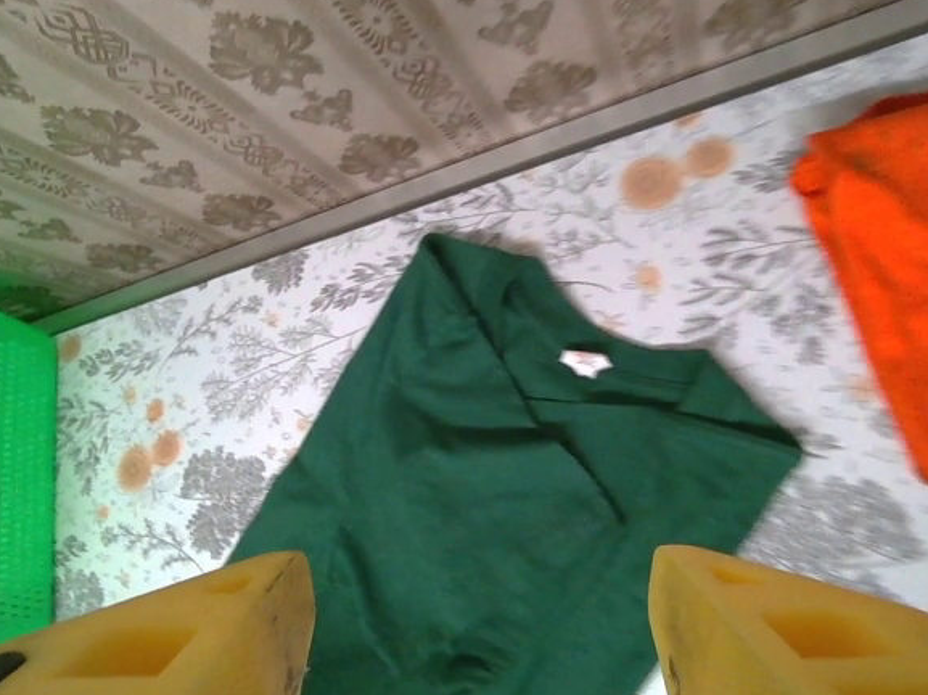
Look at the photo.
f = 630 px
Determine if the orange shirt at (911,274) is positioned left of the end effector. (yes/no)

no

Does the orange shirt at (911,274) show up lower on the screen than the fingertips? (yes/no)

No.

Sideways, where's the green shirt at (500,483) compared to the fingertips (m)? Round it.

Looks like 0.02 meters right.

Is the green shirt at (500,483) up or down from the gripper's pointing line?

In the end effector's frame, the vertical direction toward the green shirt at (500,483) is down.

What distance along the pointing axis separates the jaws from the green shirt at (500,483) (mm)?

271 millimeters from the fingertips.

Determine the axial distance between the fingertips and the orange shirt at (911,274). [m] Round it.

0.25 meters from the fingertips.

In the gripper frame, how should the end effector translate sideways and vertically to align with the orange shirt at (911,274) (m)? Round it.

It's 0.24 meters right and 0.04 meters down in the gripper's frame.

